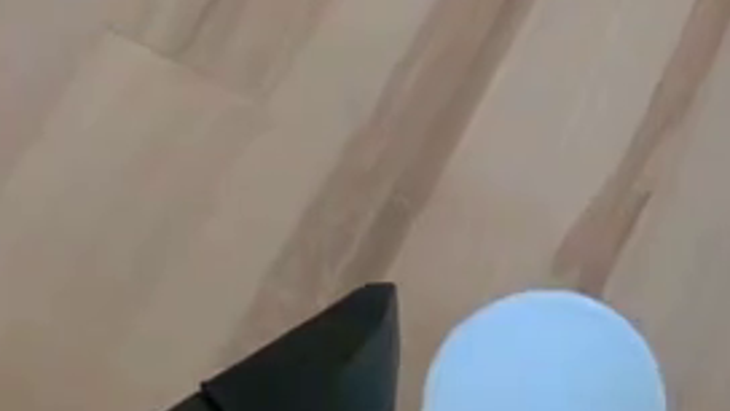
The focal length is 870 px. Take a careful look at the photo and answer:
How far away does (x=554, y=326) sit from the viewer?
12.9 centimetres

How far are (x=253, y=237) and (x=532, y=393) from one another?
10.2cm

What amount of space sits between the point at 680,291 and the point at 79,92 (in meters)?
0.155

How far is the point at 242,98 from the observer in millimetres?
222

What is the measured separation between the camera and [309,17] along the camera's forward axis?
0.739ft

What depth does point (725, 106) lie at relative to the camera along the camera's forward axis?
0.205m

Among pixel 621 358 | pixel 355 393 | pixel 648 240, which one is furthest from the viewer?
pixel 648 240

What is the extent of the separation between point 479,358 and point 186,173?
112mm

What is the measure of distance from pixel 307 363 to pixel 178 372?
133 millimetres

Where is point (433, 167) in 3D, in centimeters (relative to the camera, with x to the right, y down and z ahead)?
(1.7, -0.9, 21.1)

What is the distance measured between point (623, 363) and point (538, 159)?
0.089 metres

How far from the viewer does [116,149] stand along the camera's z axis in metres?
0.223

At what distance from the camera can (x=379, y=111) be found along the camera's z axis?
21.7 cm

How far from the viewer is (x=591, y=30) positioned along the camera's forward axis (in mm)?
214

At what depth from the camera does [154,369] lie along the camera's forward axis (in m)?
0.209

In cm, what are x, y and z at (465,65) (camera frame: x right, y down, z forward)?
(2.6, -3.5, 21.7)

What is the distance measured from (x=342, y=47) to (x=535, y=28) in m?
0.049

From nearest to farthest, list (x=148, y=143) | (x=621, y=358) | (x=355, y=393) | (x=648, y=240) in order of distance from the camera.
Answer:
1. (x=355, y=393)
2. (x=621, y=358)
3. (x=648, y=240)
4. (x=148, y=143)

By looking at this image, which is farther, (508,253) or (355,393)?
(508,253)

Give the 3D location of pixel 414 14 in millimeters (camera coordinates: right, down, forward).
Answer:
(13, -49, 222)

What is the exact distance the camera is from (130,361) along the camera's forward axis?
21.1 centimetres

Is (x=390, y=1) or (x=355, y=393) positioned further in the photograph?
(x=390, y=1)

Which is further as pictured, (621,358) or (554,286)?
(554,286)
